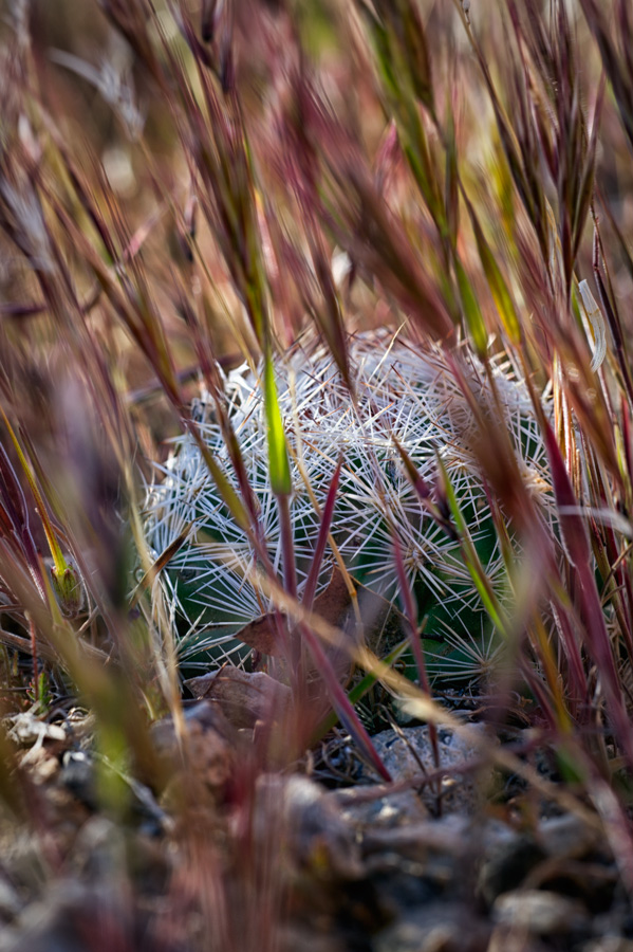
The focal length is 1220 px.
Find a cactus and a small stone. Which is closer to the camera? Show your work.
Cactus: pixel (362, 494), depth ~ 21.3 cm
Small stone: pixel (422, 761), depth ~ 18.7 cm
Comparison: 18.7 < 21.3
Closer: small stone
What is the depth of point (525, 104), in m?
0.180
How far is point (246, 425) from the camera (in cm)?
22.4
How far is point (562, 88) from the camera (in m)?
0.173
